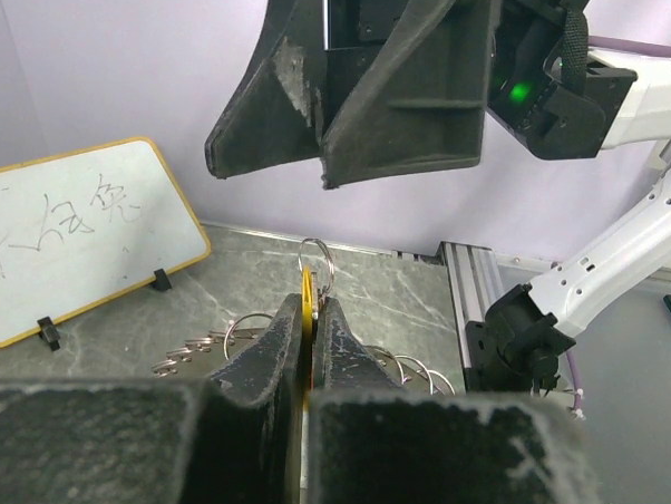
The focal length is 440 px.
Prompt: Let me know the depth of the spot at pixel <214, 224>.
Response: 76.6 centimeters

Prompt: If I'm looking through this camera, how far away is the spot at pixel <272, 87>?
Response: 17.6 centimeters

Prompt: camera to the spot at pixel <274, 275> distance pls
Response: 67.6 centimeters

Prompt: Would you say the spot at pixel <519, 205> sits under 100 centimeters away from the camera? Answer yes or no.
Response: Yes

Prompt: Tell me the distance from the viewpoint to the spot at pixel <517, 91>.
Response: 26.7 centimeters

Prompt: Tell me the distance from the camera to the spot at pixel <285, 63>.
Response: 18.1 centimeters

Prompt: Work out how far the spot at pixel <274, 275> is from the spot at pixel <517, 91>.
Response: 47.7 centimeters

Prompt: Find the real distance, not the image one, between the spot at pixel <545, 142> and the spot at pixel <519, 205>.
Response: 49.5 centimeters

